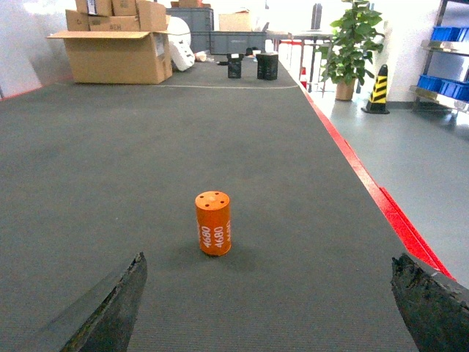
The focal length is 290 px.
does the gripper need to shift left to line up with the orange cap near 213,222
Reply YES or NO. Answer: YES
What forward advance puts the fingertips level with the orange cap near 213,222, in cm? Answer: 21.6 centimetres
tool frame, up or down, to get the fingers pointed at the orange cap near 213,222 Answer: down
